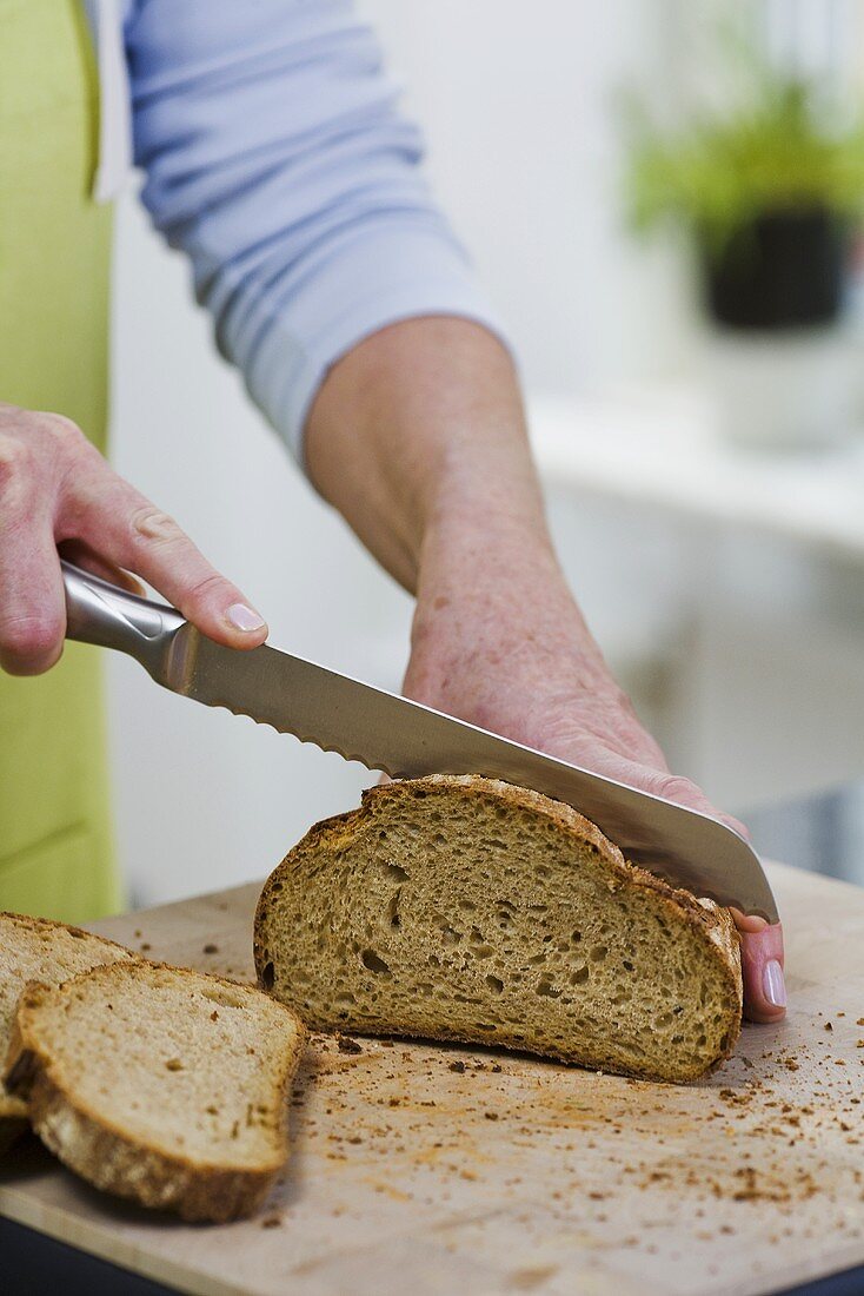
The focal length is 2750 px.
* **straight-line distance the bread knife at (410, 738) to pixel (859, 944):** 0.18 metres
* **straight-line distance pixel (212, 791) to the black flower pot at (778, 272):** 0.53 metres
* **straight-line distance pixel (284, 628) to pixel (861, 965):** 1.00 metres
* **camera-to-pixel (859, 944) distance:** 0.97 metres
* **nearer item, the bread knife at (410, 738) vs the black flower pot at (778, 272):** the bread knife
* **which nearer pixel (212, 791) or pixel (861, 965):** pixel (861, 965)
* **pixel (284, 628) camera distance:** 1.92 metres
